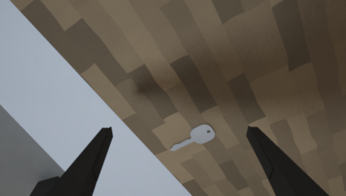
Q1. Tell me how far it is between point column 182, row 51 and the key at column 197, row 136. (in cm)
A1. 10.0 cm or so.

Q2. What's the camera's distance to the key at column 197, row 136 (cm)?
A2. The key at column 197, row 136 sits about 23.1 cm away.

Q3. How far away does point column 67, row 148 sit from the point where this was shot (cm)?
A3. Maybe 24.1 cm.

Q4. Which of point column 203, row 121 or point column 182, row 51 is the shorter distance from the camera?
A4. That would be point column 182, row 51.

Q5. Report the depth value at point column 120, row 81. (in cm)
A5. I'd estimate 19.7 cm.

